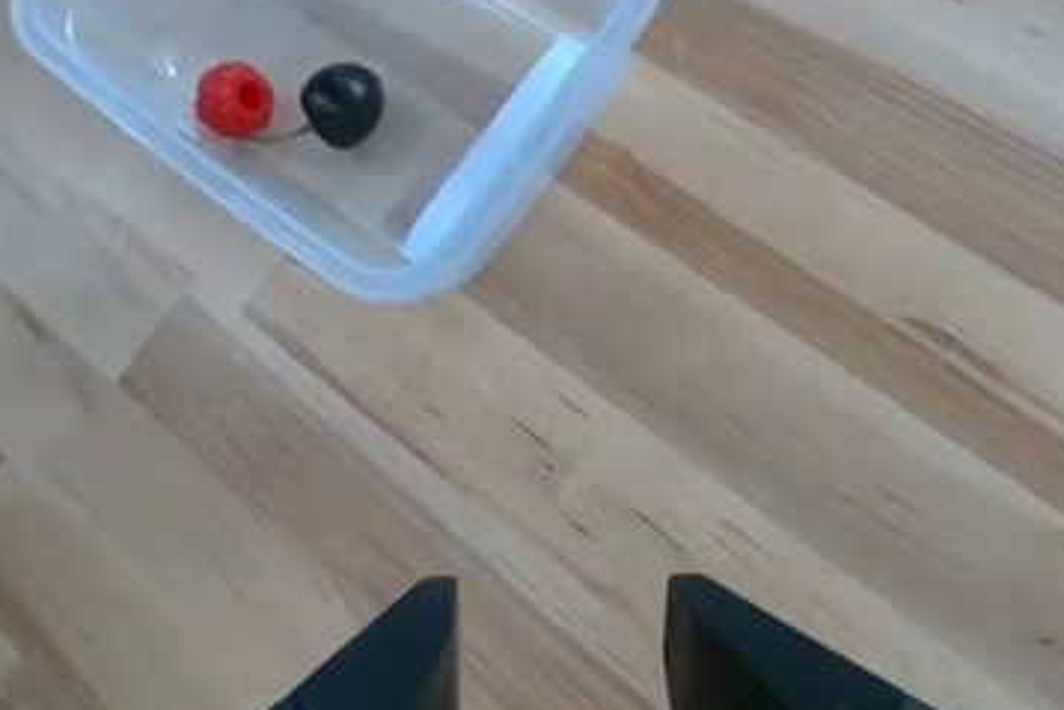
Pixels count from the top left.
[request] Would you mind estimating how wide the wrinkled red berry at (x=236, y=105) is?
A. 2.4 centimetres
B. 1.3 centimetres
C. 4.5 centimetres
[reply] A.
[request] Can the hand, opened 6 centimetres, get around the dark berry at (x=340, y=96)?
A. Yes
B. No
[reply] A.
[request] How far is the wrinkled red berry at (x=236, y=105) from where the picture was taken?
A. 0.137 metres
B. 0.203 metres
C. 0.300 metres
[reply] C.
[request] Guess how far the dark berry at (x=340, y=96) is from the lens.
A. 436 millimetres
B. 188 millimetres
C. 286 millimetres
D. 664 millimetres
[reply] C.
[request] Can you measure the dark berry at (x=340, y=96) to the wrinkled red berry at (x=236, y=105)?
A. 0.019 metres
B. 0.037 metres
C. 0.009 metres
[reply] B.
